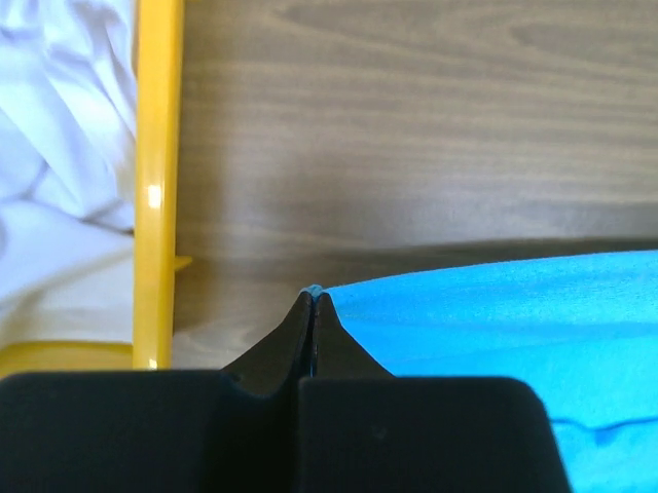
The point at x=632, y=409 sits 9.4 inches from the camera.
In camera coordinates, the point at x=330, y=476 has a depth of 1.1 inches.
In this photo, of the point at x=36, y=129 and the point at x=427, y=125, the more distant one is the point at x=427, y=125.
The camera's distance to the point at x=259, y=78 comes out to 8.0 inches.
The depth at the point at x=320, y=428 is 1.2 inches.
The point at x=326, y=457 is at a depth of 1.1 inches.
